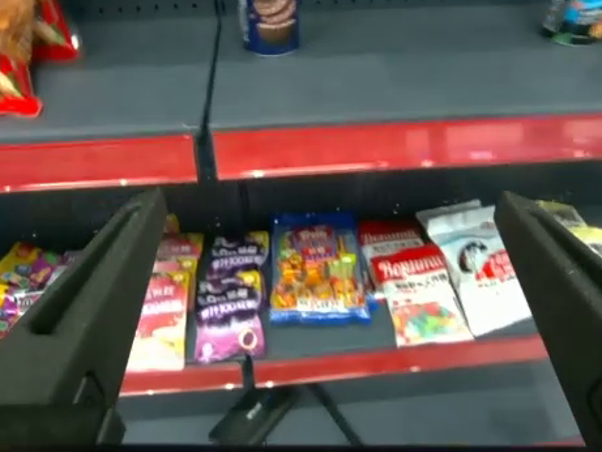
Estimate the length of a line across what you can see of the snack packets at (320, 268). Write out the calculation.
Real span ≈ 15.3 cm
Edges: (272, 268), (363, 268)
Span in the image = 363 - 272 = 91 px
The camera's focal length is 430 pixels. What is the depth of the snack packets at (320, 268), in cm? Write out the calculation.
Distance from the camera = focal length * real span / span in the image = 430 * 15.3 / 91 = 72.3 cm
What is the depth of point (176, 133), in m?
0.36
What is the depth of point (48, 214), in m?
0.81
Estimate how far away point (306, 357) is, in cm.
64.4
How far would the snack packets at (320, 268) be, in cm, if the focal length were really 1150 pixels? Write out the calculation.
Distance from the camera = focal length * real span / span in the image = 1150 * 15.3 / 91 = 193.4 cm
